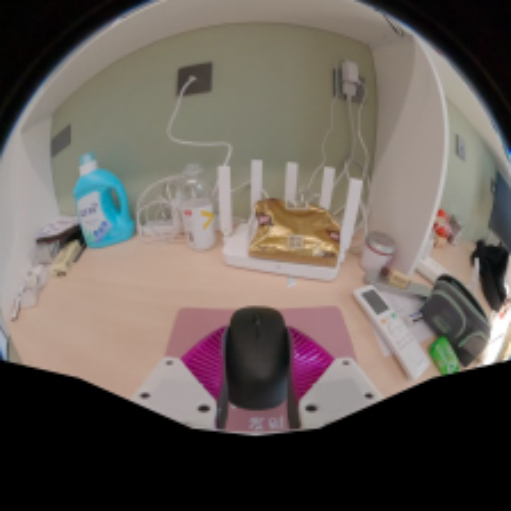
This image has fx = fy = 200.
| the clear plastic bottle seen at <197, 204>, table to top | 175 millimeters |
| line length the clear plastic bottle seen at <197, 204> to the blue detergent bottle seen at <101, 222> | 302 millimeters |
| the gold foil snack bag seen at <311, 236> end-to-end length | 141 millimeters |
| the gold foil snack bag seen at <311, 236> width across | 90 millimeters |
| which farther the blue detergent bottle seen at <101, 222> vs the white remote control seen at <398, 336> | the blue detergent bottle |
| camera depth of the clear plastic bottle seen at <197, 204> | 374 millimeters |
